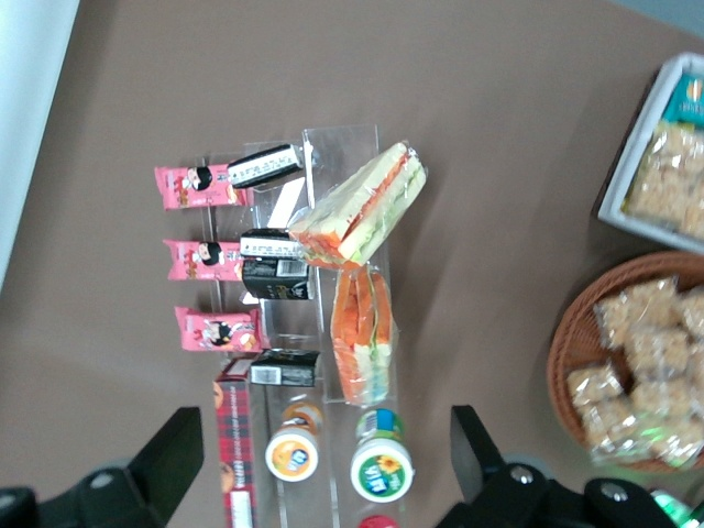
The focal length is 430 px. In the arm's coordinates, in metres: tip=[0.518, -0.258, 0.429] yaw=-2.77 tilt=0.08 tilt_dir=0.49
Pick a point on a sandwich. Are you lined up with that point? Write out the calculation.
Sandwich: pixel (350, 222)
Spot straight below the gripper: (368, 284)
Gap right in the image ~ -0.009 m
Gap up in the image ~ 0.062 m
Image right, in the arm's axes = (cos(yaw), sin(yaw)) = (cos(-2.77), sin(-2.77)) = (-0.932, -0.363)
Image up, in the arm's axes = (-sin(yaw), cos(yaw)) = (0.363, -0.932)
Move = gap right * image right + gap up * image up = -0.009 * (-0.932, -0.363) + 0.062 * (0.363, -0.932) = (0.031, -0.055) m
Goal = tip + move = (0.518, -0.258) + (0.031, -0.055) = (0.549, -0.313) m
Length of the move = sqrt(0.031**2 + (-0.055)**2) = 0.063 m
Lined up (within 0.02 m)? 0.063 >= 0.02, so no
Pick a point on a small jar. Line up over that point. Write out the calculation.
Small jar: pixel (292, 450)
Spot straight below the gripper: (368, 284)
Gap right in the image ~ -0.085 m
Gap up in the image ~ -0.180 m
Image right, in the arm's axes = (cos(yaw), sin(yaw)) = (cos(-2.77), sin(-2.77)) = (-0.932, -0.363)
Image up, in the arm's axes = (-sin(yaw), cos(yaw)) = (0.363, -0.932)
Move = gap right * image right + gap up * image up = -0.085 * (-0.932, -0.363) + (-0.180) * (0.363, -0.932) = (0.014, 0.199) m
Goal = tip + move = (0.518, -0.258) + (0.014, 0.199) = (0.532, -0.059) m
Length of the move = sqrt(0.014**2 + 0.199**2) = 0.199 m
Lined up before moving (within 0.02 m)? 0.199 >= 0.02, so no
